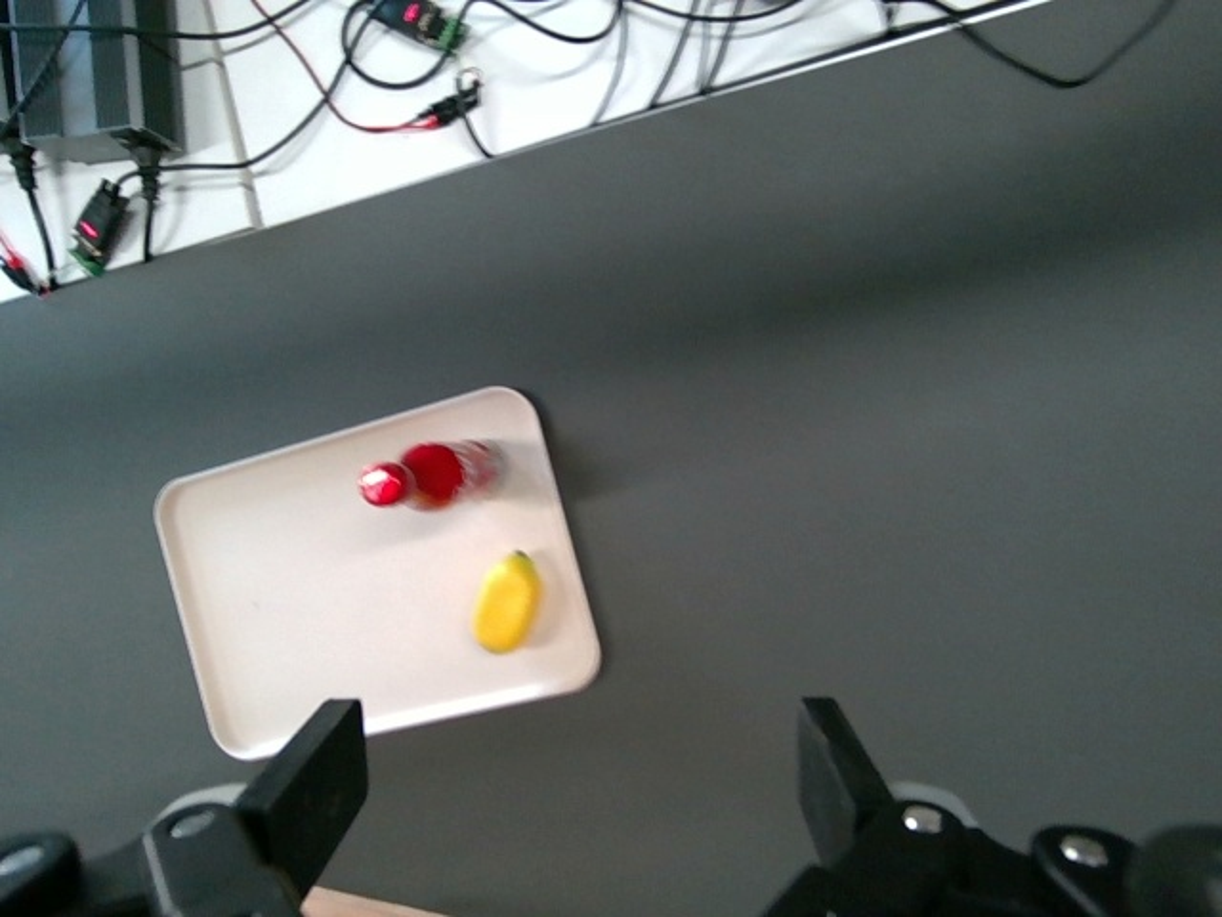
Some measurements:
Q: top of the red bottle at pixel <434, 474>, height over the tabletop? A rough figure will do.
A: 19 centimeters
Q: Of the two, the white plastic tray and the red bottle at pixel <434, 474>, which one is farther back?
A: the white plastic tray
